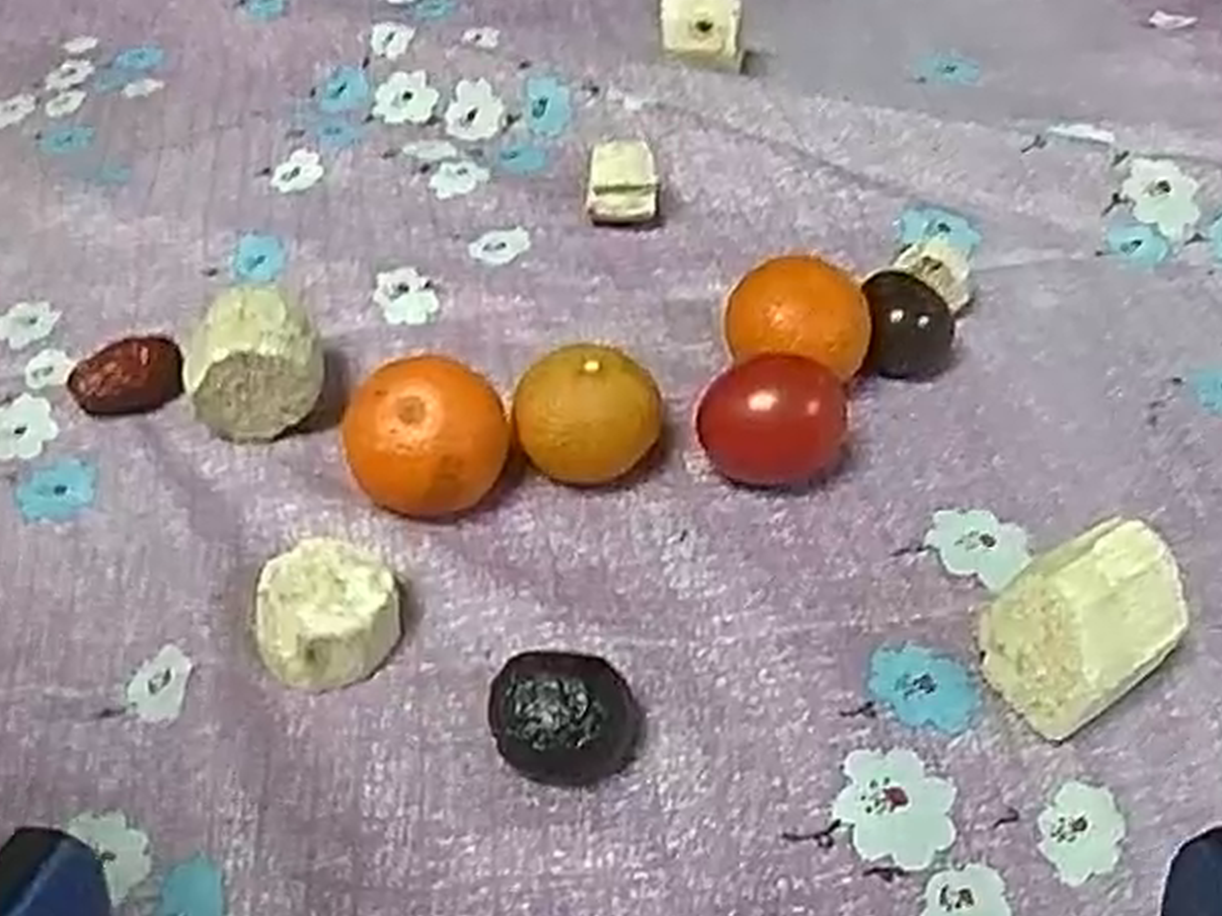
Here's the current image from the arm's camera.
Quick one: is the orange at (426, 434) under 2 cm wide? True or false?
false
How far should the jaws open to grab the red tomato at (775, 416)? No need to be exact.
3 cm
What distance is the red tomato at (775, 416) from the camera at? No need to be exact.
25 cm
